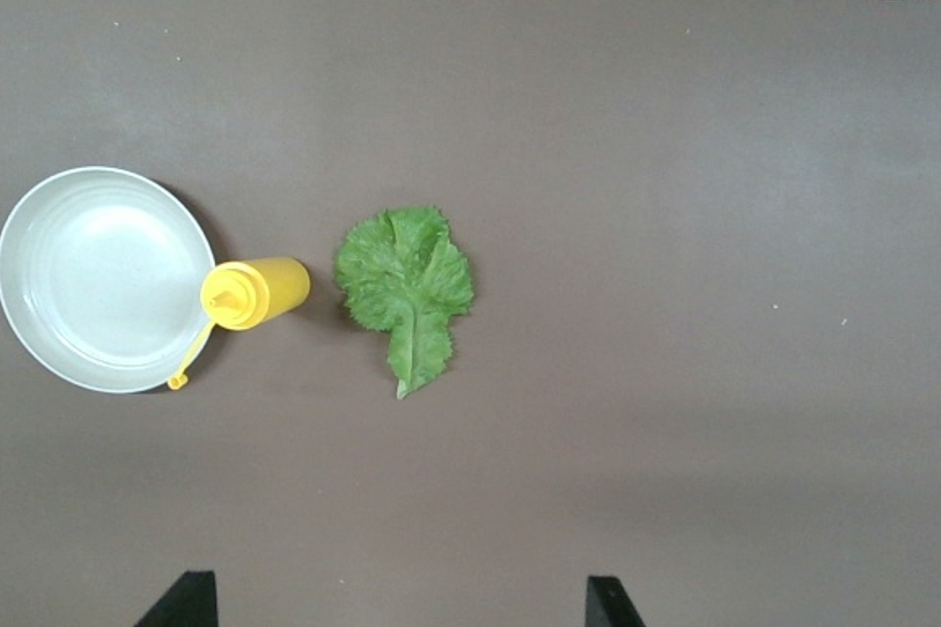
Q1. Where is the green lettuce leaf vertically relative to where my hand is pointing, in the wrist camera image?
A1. 88 mm up relative to the gripper axis.

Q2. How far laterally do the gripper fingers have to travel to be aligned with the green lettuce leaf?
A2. That's 25 mm to the left.

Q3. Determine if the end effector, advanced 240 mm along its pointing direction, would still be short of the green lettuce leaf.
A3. yep

